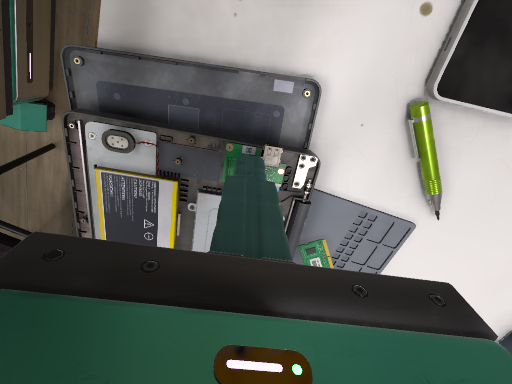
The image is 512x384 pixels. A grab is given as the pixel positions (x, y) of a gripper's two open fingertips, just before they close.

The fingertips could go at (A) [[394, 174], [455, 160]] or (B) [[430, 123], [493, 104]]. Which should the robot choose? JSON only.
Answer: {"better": "A", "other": "finger_hits_object"}

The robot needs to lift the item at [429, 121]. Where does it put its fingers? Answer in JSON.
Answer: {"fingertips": [[406, 174], [445, 159]]}

